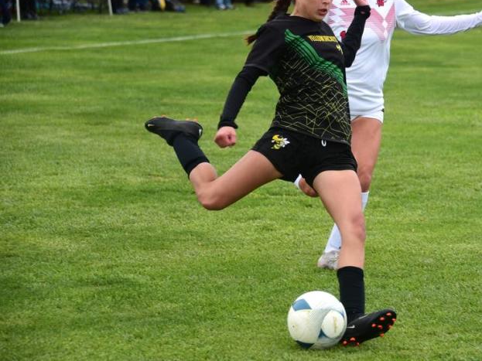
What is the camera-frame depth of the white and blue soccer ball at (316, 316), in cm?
589.1
